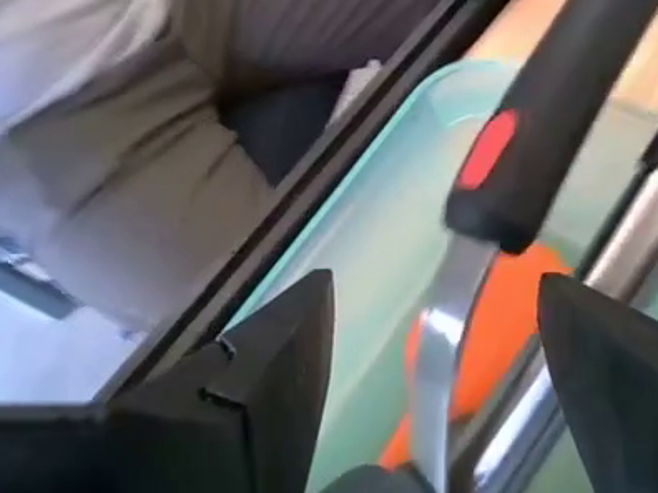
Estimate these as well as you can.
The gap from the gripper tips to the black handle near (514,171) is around 2.9 centimetres.
